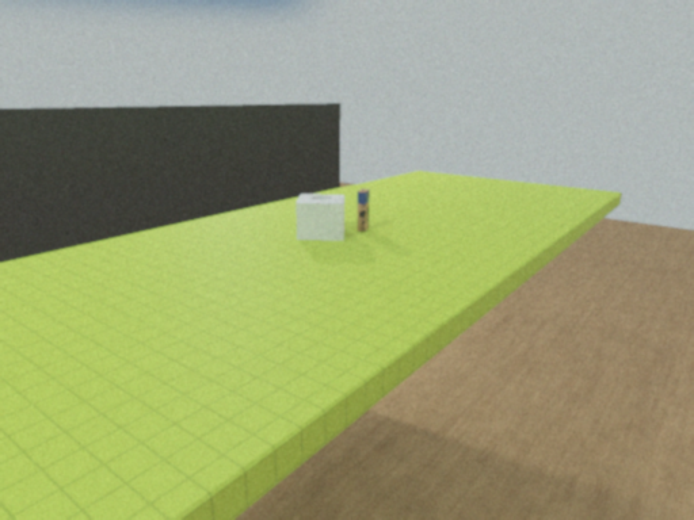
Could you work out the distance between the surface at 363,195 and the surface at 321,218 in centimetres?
8 cm
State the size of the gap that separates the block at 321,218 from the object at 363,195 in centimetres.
2 cm
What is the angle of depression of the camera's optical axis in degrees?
18°
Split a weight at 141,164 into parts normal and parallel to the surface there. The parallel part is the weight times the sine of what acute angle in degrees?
90°
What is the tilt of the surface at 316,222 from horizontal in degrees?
90°
